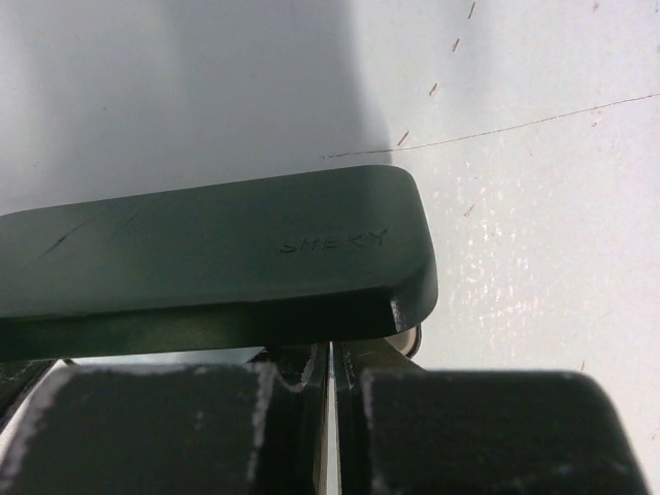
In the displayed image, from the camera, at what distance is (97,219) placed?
141 millimetres

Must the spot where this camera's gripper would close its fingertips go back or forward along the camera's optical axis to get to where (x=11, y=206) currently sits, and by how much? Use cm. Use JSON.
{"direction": "forward", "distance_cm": 2.6}

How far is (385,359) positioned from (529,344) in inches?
4.55

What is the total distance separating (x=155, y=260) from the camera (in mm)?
105

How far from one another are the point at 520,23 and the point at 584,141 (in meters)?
0.046

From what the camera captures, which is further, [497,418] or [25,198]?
[25,198]

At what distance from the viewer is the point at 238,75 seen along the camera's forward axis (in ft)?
0.479

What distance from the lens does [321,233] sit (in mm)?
104

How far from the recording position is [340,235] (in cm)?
10.2

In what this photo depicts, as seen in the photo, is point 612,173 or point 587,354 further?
point 587,354

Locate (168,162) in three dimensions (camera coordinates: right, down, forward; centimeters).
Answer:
(-6.6, -3.5, 16.0)

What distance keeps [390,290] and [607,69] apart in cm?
11.7

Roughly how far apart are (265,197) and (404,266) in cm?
6.4

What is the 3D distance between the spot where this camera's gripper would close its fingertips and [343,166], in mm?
49

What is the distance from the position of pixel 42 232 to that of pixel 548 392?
0.519 ft

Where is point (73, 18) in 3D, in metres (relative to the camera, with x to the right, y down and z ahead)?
(-0.095, -0.085, 0.145)

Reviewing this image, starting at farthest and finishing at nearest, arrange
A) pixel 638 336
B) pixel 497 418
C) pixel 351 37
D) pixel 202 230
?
1. pixel 638 336
2. pixel 351 37
3. pixel 202 230
4. pixel 497 418

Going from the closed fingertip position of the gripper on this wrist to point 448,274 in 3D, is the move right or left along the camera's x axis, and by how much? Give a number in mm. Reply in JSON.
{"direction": "right", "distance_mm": 47}

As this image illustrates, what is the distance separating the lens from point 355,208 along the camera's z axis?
115 millimetres

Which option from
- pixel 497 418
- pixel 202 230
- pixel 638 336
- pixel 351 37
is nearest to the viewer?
pixel 497 418

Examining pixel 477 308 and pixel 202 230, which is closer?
pixel 202 230

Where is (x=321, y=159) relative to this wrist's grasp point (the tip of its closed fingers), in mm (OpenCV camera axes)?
(-4, -51, 4)

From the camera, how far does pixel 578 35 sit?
13.0 centimetres

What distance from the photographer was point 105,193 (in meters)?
0.168

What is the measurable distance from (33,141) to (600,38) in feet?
0.704

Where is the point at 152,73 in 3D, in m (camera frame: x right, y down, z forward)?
(-0.068, -0.066, 0.149)

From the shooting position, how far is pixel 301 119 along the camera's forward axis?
14.9cm
